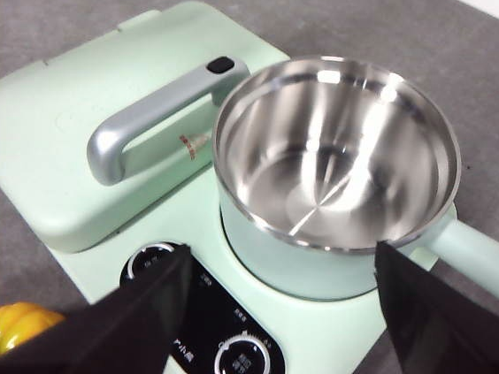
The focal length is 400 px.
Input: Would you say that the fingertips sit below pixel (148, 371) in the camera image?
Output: No.
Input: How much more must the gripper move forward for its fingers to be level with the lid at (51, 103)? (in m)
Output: 0.214 metres more.
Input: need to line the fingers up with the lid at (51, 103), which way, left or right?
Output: Left!
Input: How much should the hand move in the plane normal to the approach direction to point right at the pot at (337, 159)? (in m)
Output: It's 0.045 metres to the right and 0.044 metres down in the gripper's frame.
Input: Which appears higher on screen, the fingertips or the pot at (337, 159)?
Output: The pot at (337, 159) is higher in the photo.
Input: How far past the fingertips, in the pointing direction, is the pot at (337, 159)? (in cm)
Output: About 19.8 centimetres, forward only.
